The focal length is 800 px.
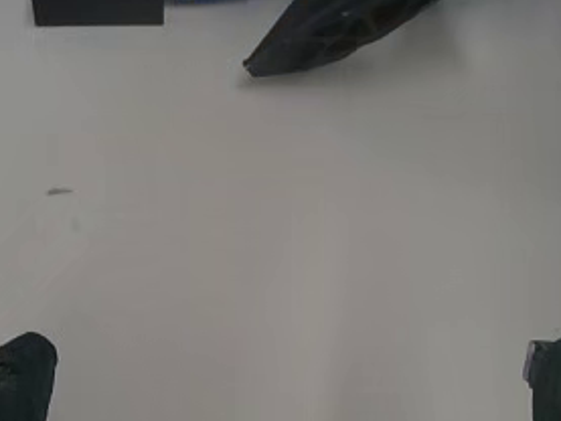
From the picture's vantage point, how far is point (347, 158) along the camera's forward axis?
0.870 feet

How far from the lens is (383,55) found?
0.985ft

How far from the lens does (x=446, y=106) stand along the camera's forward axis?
286mm

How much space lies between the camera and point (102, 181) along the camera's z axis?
25.1 cm

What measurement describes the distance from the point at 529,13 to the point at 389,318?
0.159 metres

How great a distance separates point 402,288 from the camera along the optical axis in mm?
232

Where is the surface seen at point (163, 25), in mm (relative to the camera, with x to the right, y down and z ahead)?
(-44, -68, 304)

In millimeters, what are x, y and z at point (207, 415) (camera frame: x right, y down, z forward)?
(-19, 53, 200)

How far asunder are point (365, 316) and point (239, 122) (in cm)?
8.5

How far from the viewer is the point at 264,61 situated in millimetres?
274

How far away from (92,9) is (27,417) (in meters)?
0.232

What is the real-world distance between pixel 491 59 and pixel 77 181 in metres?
0.157

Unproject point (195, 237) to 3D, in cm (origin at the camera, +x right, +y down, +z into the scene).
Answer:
(-2.5, 0.8, 23.8)

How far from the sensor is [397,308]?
227mm

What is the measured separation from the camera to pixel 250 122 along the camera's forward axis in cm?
27.3

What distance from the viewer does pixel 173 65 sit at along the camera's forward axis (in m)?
0.291
